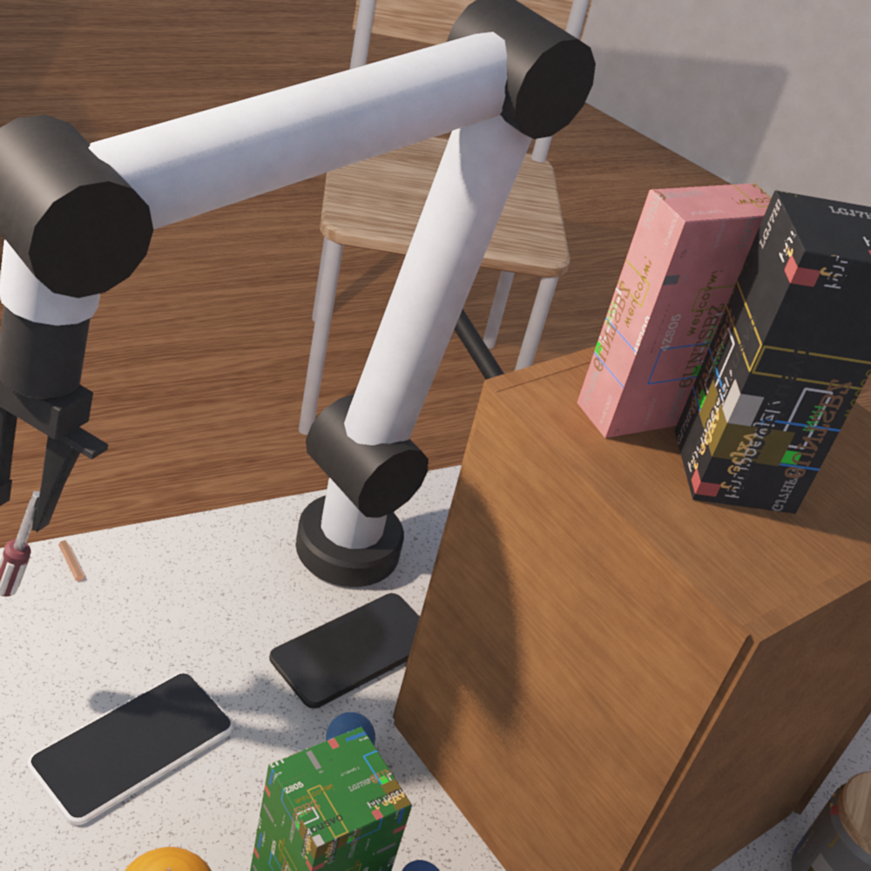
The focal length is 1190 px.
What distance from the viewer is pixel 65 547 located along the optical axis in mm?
1140

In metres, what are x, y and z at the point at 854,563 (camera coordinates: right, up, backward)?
(0.266, -0.082, -0.755)

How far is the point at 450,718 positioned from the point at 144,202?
490mm

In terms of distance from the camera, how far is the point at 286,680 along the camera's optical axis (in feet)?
3.532

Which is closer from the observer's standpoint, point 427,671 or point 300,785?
point 300,785

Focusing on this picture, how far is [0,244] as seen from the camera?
2584 mm

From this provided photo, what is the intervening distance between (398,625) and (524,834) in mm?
267

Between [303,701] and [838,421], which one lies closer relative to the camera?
[838,421]

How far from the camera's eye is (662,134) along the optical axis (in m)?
3.636

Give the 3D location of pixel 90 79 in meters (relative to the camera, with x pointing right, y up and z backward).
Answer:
(-0.946, 0.974, -3.255)

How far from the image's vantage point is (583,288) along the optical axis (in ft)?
9.547

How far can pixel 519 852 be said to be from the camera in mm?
952

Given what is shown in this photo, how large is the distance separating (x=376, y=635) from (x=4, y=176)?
57.2cm

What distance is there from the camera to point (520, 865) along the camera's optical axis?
0.956 metres

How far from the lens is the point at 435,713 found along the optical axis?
39.39 inches

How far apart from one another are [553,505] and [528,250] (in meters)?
1.330

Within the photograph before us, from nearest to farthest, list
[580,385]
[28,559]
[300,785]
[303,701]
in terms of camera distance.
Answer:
1. [300,785]
2. [580,385]
3. [28,559]
4. [303,701]
